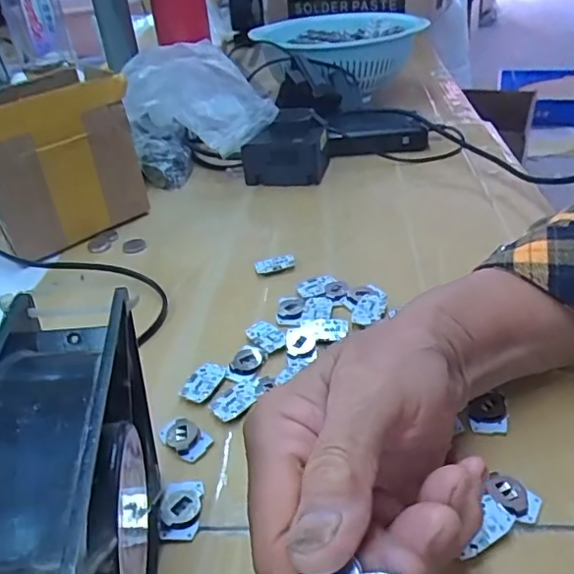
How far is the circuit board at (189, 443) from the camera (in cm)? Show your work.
Opposite edges: (166, 424), (203, 455)
Real span ≈ 2.5 cm
Span in the image = √((203 − 166)² + (455 − 424)²) = 48 px
Focal length ≈ 570 px
Depth = focal length × real span / span in the image = 570 × 2.5 / 48 = 29.7 cm
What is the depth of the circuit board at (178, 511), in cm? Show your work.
Opposite edges: (181, 482), (181, 541)
Real span ≈ 2.7 cm
Span in the image = 541 − 482 = 59 px
Depth = focal length × real span / span in the image = 570 × 2.7 / 59 = 26.1 cm
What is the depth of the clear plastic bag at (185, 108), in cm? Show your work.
Opposite edges: (143, 174), (270, 100)
Real span ≈ 15.1 cm
Span in the image = √((270 − 143)² + (174 − 100)²) = 147 px
Depth = focal length × real span / span in the image = 570 × 15.1 / 147 = 58.6 cm
